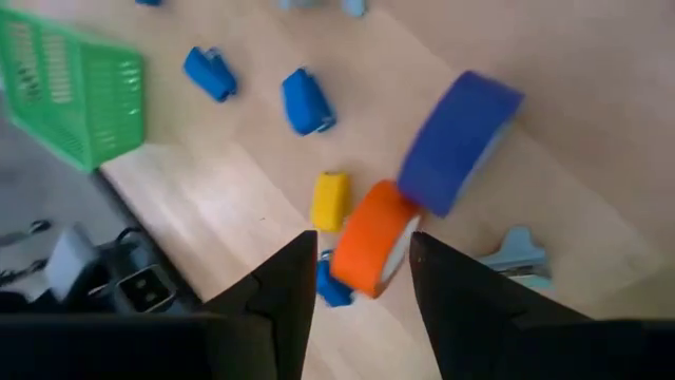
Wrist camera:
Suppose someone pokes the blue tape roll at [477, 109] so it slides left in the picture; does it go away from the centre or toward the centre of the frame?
Toward the centre

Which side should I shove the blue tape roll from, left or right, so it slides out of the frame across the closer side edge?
Left

